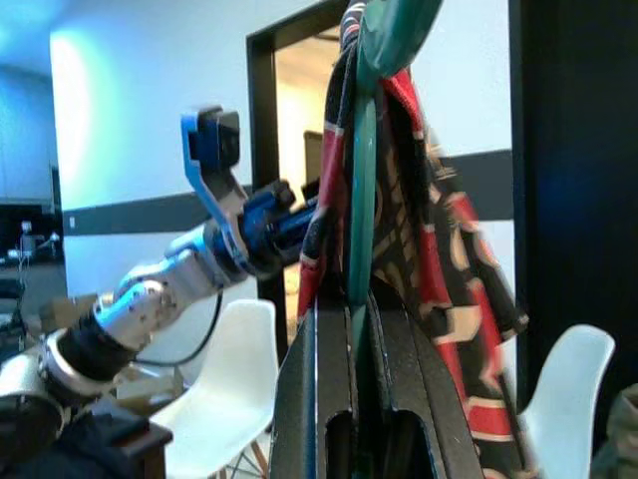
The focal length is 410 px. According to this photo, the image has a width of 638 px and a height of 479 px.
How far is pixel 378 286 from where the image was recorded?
8.6 cm

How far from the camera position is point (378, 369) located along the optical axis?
0.071 meters

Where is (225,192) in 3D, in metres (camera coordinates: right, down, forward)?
(-0.067, -0.030, 0.304)

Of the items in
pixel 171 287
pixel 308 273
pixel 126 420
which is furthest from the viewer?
pixel 126 420

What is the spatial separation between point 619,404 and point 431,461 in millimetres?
1190

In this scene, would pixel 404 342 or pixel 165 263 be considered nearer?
pixel 404 342

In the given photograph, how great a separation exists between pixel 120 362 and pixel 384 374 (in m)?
0.352

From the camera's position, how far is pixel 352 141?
82mm

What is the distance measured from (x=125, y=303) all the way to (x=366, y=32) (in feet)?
1.084

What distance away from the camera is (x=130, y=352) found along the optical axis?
1.155 feet

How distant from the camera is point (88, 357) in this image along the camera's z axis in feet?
1.144

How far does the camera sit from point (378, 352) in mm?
73

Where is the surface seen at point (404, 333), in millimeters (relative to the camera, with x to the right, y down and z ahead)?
(17, 20, 77)

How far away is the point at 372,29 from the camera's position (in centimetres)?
7.1

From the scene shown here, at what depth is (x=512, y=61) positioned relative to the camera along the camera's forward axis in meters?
1.040

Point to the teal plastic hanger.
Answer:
[360, 229]

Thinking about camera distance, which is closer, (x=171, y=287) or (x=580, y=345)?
(x=171, y=287)

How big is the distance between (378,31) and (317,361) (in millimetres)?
58
